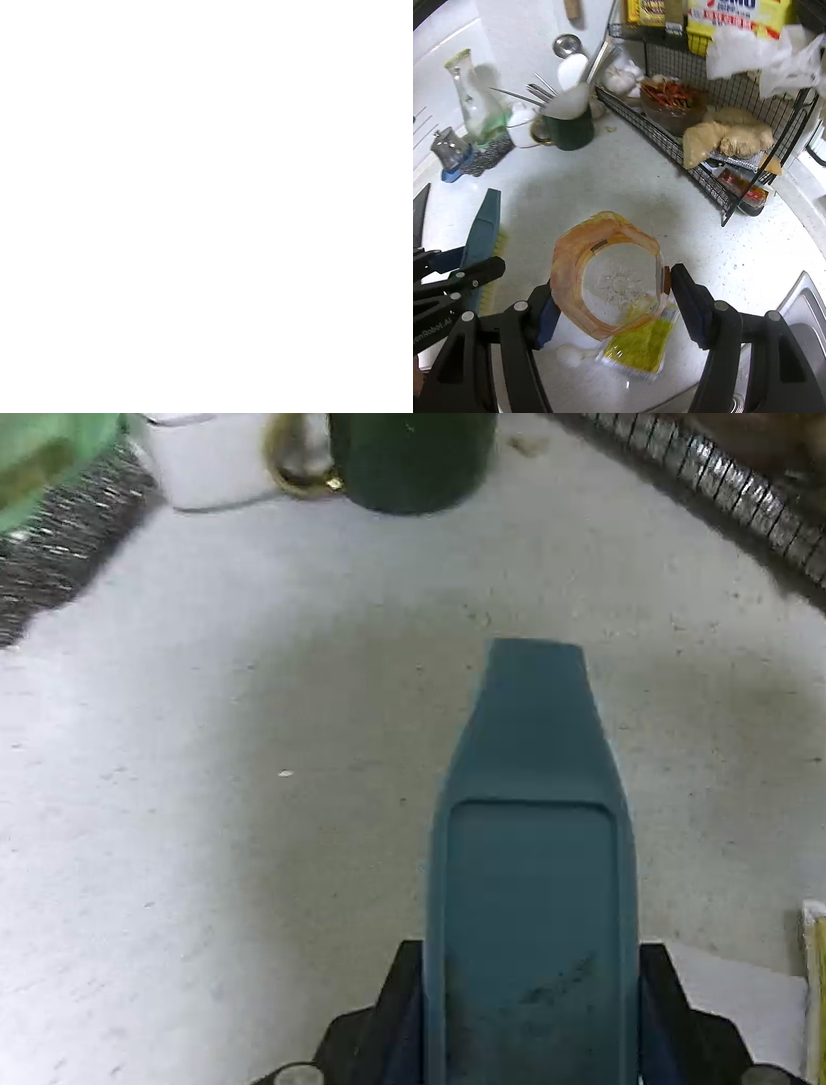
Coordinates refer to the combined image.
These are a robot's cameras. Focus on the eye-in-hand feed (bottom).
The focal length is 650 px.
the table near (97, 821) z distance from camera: 0.237 metres.
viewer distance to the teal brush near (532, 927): 0.096 metres.
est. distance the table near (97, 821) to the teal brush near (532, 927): 0.202 metres.
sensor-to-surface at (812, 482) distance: 0.266 metres.
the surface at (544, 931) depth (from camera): 0.096 metres.
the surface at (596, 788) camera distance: 0.102 metres.
